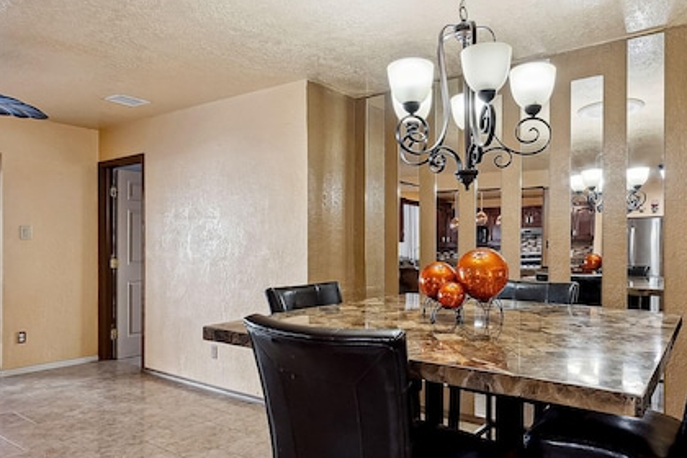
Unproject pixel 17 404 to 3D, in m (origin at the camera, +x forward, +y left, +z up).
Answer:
(3.98, 2.41, -1.32)

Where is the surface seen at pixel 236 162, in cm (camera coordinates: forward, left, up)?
(423, 85, 53)

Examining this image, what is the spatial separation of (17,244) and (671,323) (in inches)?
209

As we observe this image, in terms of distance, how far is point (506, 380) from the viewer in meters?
1.09

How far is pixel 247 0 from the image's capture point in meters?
2.61

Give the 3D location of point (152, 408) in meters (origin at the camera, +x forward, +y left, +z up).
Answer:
(3.86, 1.39, -1.33)

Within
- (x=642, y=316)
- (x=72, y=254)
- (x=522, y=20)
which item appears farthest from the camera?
(x=72, y=254)

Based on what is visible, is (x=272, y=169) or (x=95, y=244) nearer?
(x=272, y=169)

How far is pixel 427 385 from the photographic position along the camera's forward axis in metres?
1.94

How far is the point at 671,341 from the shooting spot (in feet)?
5.01

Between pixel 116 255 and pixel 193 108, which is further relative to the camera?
pixel 116 255

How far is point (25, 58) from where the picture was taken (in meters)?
3.48

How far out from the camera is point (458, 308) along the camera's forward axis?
185cm

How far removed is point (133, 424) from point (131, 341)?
2374 mm

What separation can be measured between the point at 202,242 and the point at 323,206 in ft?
4.10

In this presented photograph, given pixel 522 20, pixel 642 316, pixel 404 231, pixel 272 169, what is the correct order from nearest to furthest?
pixel 642 316 → pixel 522 20 → pixel 272 169 → pixel 404 231

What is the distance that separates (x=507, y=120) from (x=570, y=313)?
67.2 inches

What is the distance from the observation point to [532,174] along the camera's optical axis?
305 inches

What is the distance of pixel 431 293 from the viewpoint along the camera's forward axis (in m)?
1.91

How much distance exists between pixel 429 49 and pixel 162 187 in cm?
286

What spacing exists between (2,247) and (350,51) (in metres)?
3.79

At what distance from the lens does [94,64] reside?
3588mm

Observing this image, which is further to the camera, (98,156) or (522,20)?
(98,156)
